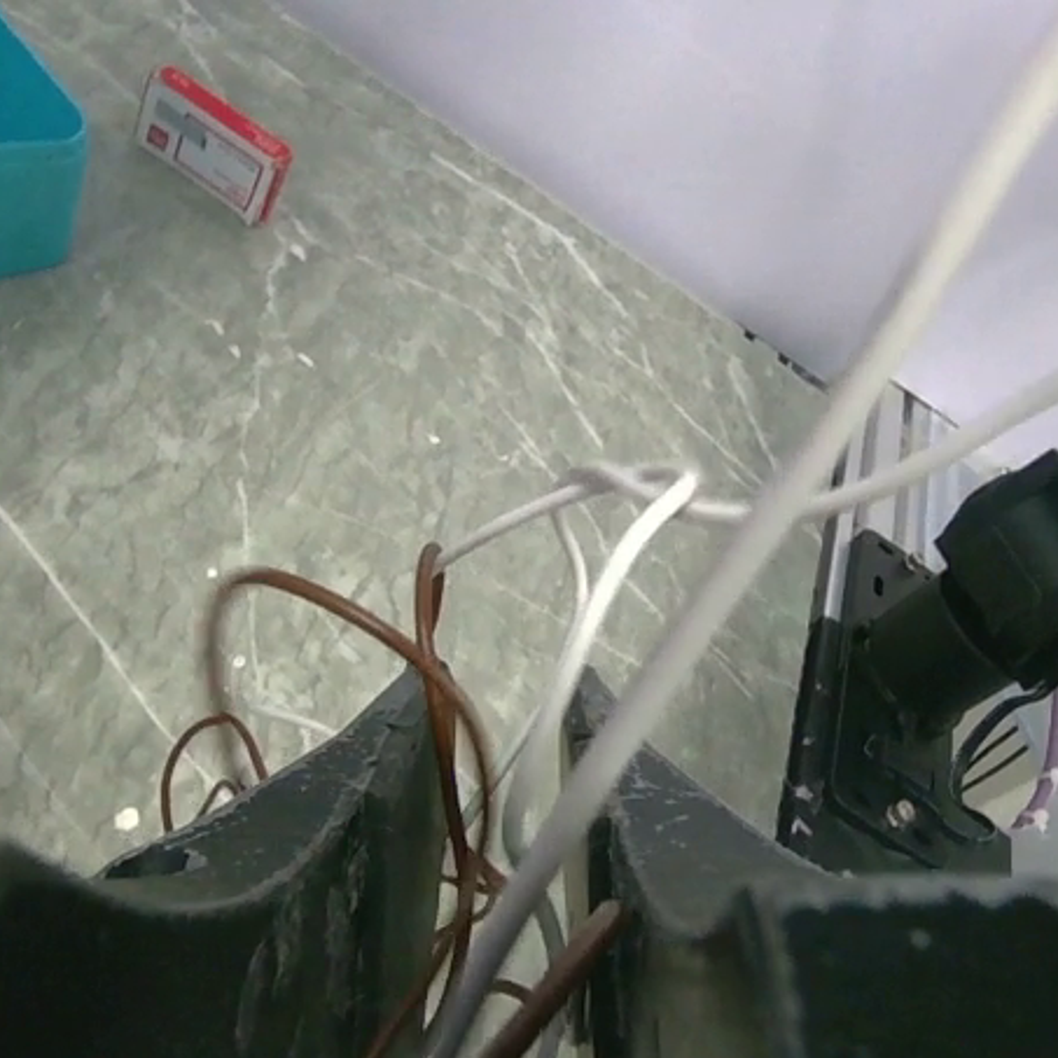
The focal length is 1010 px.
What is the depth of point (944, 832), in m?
0.469
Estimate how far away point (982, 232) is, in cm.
62.7
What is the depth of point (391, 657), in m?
0.383
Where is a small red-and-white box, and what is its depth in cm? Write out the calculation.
Location: (195, 129)
Edge pixels: (146, 94), (278, 190)
Span in the image = √((278 − 146)² + (190 − 94)²) = 163 px
Actual span ≈ 7.4 cm
Distance from the camera = focal length × actual span / span in the image = 1010 × 7.4 / 163 = 45.9 cm
